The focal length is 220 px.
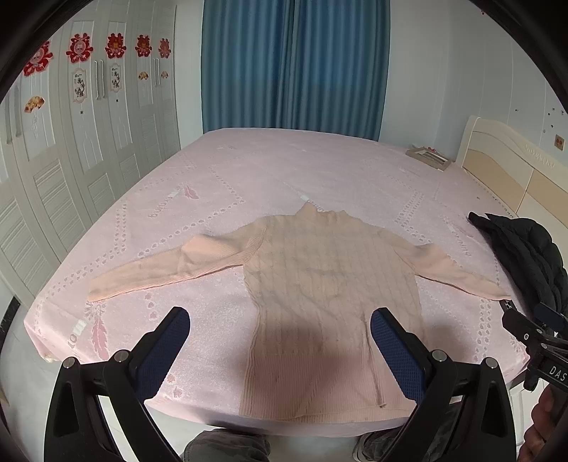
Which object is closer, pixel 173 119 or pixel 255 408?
pixel 255 408

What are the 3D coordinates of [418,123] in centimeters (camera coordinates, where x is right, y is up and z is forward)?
(157.4, 141.5, 185.7)

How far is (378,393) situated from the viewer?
25.9 cm

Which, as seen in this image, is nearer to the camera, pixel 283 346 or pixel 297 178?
pixel 283 346

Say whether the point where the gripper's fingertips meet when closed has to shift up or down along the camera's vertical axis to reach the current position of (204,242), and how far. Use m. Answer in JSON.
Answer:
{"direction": "up", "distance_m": 0.045}

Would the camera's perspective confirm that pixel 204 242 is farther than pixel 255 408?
Yes

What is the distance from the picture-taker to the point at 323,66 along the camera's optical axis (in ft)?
5.259

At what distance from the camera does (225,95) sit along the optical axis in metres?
1.858

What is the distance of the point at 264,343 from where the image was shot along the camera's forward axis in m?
0.321

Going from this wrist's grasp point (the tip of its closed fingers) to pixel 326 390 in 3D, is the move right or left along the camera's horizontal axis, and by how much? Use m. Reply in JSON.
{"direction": "right", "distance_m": 0.067}

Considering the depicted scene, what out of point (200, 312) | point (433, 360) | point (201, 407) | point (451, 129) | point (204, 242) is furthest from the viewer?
point (451, 129)

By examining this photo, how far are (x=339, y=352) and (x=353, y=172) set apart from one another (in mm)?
824

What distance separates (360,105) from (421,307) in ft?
7.284

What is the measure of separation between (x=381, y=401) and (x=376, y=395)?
1.5 centimetres

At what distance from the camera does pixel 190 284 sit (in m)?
0.421

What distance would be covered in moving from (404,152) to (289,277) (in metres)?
1.615

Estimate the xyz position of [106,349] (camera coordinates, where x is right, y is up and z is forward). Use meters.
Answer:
(-0.329, -0.192, 0.278)

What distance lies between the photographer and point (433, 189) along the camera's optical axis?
905 mm

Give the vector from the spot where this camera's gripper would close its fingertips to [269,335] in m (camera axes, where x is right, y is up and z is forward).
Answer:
(-0.019, -0.108, 0.203)

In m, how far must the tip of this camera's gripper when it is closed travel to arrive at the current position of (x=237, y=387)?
0.235

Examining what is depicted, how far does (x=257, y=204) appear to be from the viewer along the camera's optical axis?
659mm

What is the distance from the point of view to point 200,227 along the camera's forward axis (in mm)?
563

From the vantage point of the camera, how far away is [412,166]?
3.746 ft

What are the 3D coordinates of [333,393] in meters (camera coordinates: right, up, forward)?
(0.078, -0.217, 0.265)

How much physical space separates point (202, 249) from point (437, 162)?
5.695 ft

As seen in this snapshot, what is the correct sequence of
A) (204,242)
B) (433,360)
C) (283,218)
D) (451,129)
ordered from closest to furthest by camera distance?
(433,360) < (204,242) < (283,218) < (451,129)

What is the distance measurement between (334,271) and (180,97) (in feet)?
8.705
